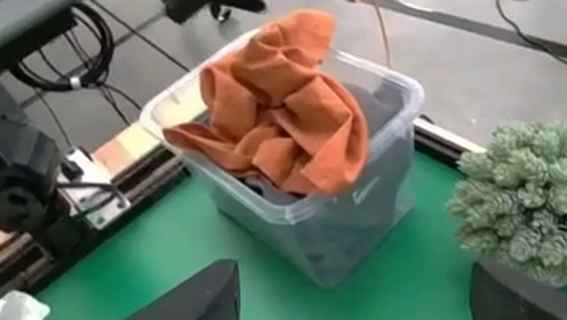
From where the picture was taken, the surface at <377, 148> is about 17.4 inches away.
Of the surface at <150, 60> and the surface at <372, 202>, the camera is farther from the surface at <150, 60>.
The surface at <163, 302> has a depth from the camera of 3.2 inches.
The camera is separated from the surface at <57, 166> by 24.1 inches.
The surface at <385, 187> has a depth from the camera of 19.6 inches.
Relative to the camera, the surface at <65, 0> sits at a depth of 34.6 inches.
